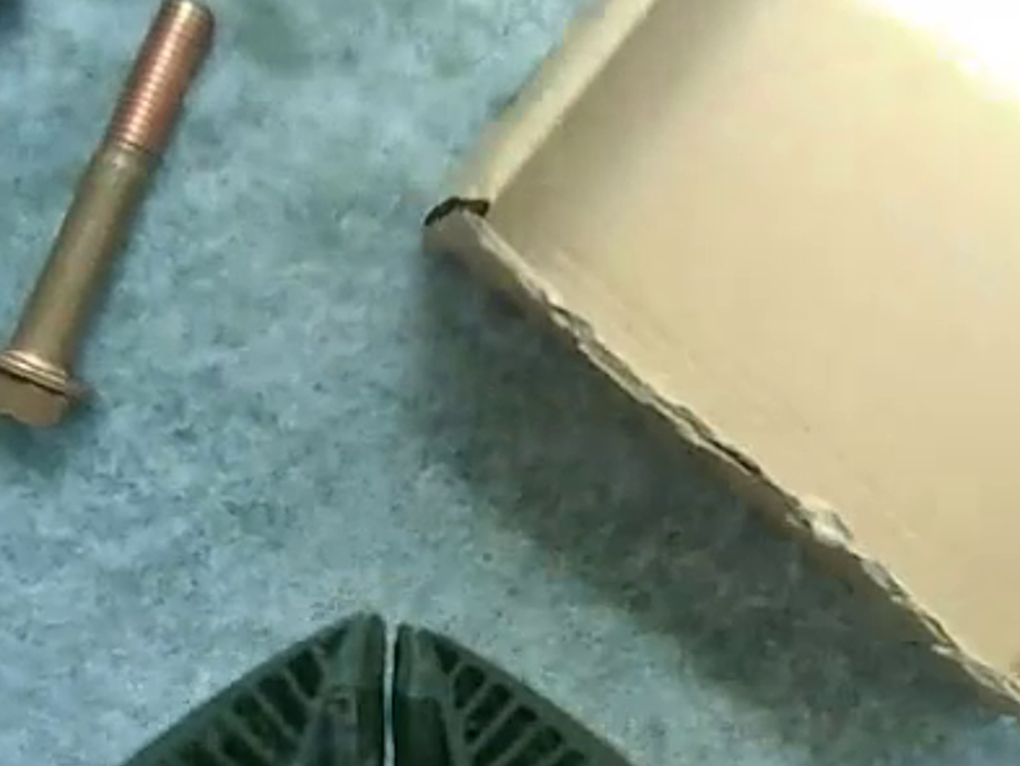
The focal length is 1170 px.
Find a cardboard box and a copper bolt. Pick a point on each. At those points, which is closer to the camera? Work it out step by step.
Cardboard box: pixel (886, 180), depth ≈ 21.6 cm
Copper bolt: pixel (27, 380), depth ≈ 18.4 cm
Comparison: 18.4 < 21.6
Closer: copper bolt
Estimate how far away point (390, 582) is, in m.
0.210
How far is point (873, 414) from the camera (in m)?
0.220
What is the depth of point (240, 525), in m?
0.205
